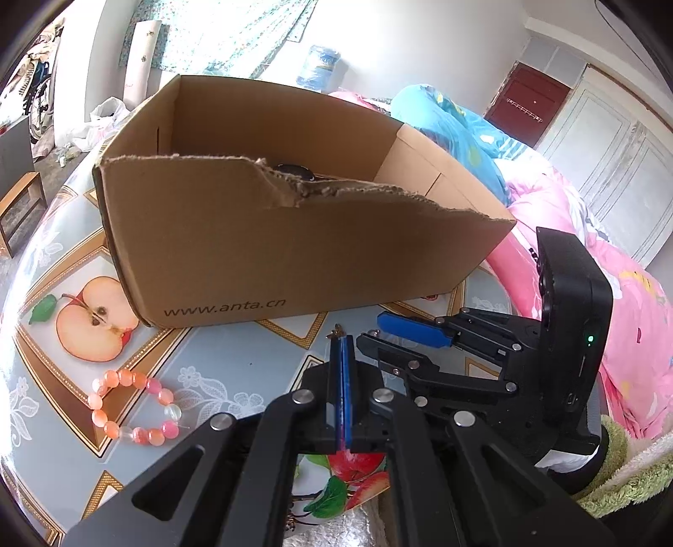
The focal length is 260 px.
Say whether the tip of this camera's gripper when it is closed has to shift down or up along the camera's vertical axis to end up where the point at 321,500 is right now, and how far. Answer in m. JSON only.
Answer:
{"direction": "down", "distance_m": 0.088}

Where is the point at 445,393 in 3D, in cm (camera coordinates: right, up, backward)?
(4.7, -4.7, -9.7)

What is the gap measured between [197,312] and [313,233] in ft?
0.270

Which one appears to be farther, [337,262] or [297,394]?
[337,262]

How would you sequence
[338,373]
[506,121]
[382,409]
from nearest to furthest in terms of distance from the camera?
[382,409] < [338,373] < [506,121]

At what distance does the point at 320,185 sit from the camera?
9.5 cm

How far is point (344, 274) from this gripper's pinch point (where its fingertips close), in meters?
0.049

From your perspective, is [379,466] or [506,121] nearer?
[379,466]

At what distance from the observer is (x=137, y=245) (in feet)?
0.265

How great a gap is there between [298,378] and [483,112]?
340.4 cm

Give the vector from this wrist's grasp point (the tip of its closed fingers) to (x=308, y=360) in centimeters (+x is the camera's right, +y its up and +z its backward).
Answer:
(-1.8, -1.6, -3.4)

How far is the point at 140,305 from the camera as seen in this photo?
11.0 cm

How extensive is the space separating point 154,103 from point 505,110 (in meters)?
3.373

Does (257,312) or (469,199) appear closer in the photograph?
(257,312)

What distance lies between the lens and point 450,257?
0.639 ft

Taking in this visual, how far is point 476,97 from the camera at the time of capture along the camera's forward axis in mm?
2015

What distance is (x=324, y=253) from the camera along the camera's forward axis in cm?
13.3

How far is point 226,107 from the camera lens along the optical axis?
0.692 feet

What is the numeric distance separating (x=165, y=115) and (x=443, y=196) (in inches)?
11.65

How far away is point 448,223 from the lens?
0.492 feet

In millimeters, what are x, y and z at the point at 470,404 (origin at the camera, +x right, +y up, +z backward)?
(56, -51, -89)

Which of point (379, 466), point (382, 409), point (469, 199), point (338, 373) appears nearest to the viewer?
point (382, 409)

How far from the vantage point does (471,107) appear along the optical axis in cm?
212.0

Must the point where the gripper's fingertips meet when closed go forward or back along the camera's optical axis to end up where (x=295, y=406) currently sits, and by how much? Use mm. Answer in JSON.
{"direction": "back", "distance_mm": 56}

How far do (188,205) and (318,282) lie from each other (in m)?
0.091

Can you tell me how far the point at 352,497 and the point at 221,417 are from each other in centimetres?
10.9

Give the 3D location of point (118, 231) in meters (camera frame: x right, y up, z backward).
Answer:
(-0.084, 0.020, -0.072)
